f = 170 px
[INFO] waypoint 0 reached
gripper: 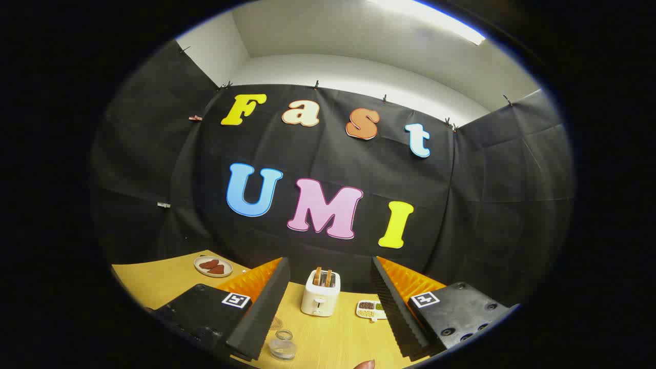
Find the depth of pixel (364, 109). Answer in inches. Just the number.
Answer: 36.7
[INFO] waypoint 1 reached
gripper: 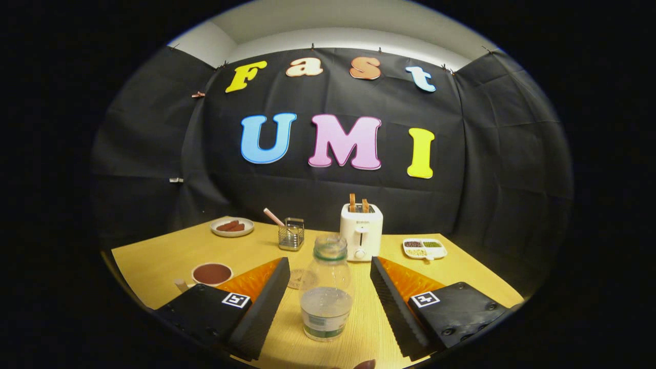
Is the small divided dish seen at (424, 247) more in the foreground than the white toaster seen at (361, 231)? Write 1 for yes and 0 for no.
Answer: 0
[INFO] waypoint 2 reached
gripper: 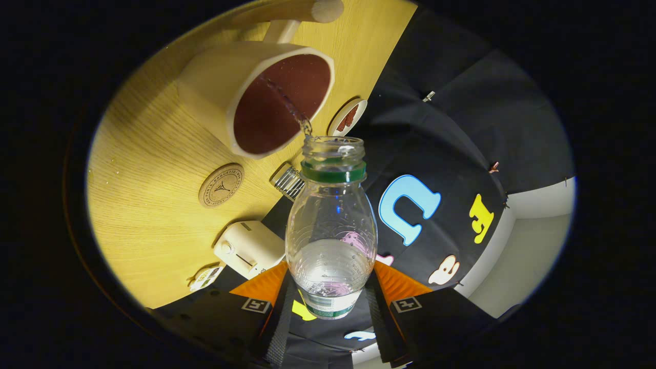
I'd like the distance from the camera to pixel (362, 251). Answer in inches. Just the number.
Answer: 3.7
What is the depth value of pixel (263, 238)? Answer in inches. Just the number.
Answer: 15.0
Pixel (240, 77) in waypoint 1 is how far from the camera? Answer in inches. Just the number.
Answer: 30.7
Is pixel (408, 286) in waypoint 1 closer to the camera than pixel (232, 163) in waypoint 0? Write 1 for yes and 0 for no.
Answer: 1
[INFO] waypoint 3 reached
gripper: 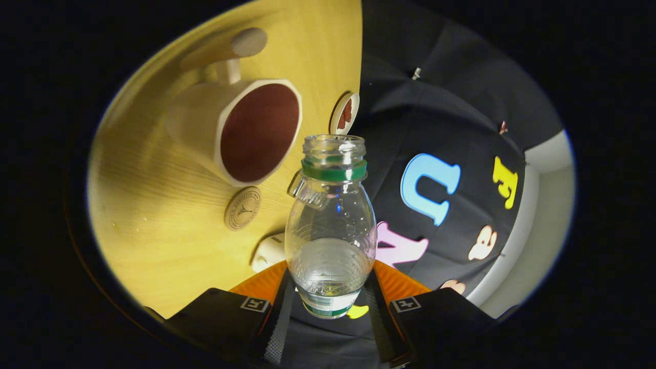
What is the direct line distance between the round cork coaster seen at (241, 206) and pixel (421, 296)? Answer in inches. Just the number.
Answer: 10.6
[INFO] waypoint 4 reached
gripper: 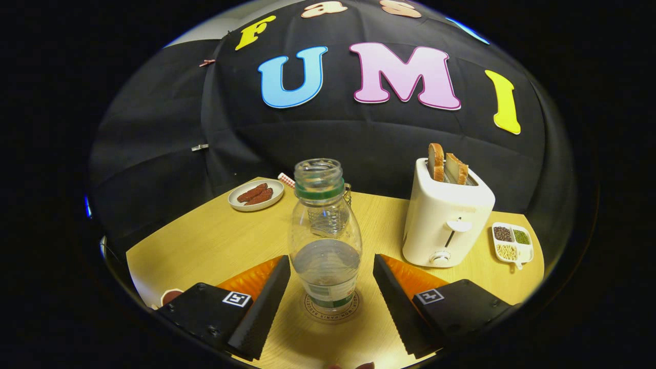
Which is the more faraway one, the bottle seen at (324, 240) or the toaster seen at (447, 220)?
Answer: toaster
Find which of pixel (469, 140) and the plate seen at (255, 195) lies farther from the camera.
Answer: plate seen at (255, 195)
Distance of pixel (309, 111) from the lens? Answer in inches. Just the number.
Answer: 20.5
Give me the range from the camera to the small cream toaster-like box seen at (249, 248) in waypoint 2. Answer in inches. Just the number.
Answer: 12.4
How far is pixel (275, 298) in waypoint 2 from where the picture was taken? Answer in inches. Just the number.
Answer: 3.0
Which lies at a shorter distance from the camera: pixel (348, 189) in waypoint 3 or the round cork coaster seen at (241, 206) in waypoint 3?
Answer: pixel (348, 189) in waypoint 3
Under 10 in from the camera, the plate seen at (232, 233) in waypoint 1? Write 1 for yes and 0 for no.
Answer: 0
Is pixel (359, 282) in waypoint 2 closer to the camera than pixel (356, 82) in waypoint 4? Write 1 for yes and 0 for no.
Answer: 1
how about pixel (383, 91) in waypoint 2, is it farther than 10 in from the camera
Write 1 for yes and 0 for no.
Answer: 1
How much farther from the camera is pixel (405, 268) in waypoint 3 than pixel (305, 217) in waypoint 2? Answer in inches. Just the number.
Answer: 21.0
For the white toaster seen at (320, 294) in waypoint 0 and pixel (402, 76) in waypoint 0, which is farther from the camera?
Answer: pixel (402, 76) in waypoint 0
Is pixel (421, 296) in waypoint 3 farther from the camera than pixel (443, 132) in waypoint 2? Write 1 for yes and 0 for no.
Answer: 0
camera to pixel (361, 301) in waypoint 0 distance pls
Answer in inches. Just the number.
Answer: 23.6
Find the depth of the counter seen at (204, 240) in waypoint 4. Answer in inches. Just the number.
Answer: 12.6
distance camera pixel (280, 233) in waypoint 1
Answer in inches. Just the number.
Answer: 19.8
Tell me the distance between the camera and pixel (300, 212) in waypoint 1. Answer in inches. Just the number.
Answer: 31.0
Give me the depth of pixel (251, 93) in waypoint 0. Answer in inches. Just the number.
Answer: 37.5
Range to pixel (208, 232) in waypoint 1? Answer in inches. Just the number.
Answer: 20.8
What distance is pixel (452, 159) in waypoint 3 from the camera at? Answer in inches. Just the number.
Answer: 26.8
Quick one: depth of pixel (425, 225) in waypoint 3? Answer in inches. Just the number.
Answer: 25.5
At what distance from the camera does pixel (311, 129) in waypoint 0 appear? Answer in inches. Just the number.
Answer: 35.3
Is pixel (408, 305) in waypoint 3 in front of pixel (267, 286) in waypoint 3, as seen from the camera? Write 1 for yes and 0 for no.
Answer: 1
